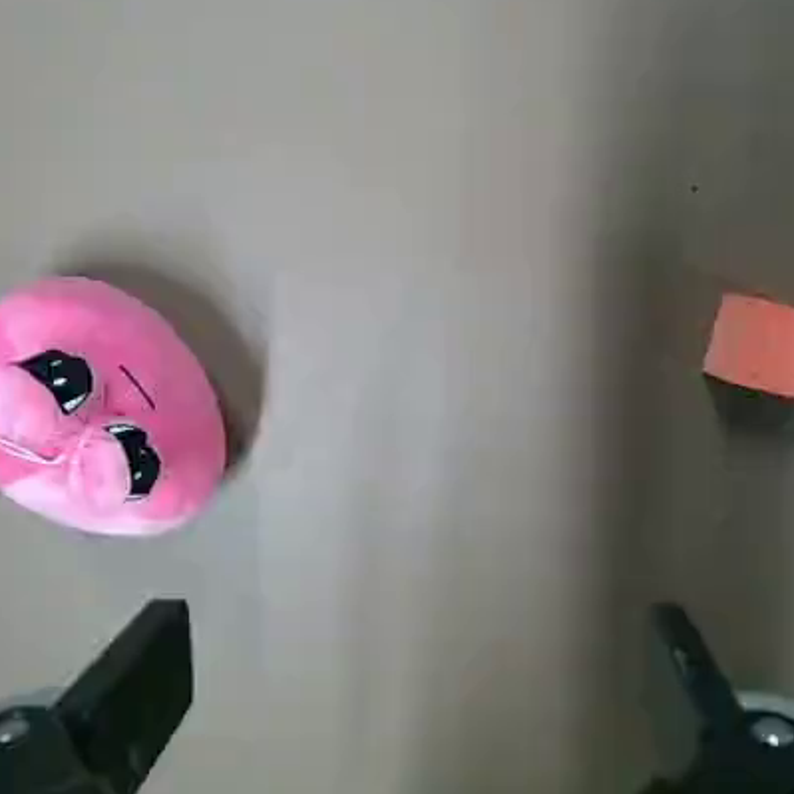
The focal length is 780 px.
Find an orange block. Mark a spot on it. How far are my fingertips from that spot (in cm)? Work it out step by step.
Where the fingertips would meet: at (422, 613), depth ~ 15.6 cm
Orange block: at (767, 347), depth ~ 54.8 cm
Ahead = object depth - fingertip depth = 54.8 - 15.6 = 39.2 cm
Right of the fingertips ~ 22.5 cm
Down from the fingertips ~ -6.2 cm
Total distance = sqrt(ahead**2 + right**2 + down**2) = sqrt(39.2**2 + 22.5**2 + (-6.2)**2) = 45.6 cm
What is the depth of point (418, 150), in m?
0.58
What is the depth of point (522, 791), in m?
0.67
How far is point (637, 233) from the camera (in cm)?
59.4
